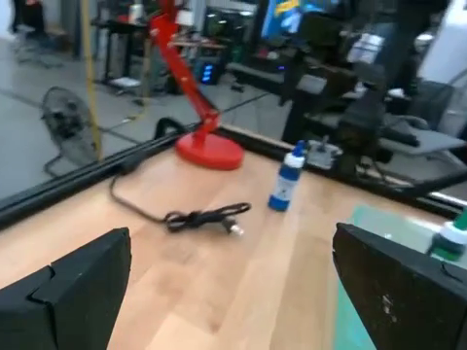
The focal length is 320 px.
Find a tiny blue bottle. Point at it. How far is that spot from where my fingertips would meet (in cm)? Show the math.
Where the fingertips would meet: at (230, 233), depth ~ 11.0 cm
Tiny blue bottle: at (292, 165), depth ~ 50.8 cm
Forward = object depth - fingertip depth = 50.8 - 11.0 = 39.8 cm
Right of the fingertips ~ 13.7 cm
Down from the fingertips ~ -3.9 cm
Straight-line distance = sqrt(forward**2 + right**2 + down**2) = sqrt(39.8**2 + 13.7**2 + (-3.9)**2) = 42.3 cm
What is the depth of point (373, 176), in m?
0.763
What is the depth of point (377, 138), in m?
0.679
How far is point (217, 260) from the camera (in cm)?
39.5
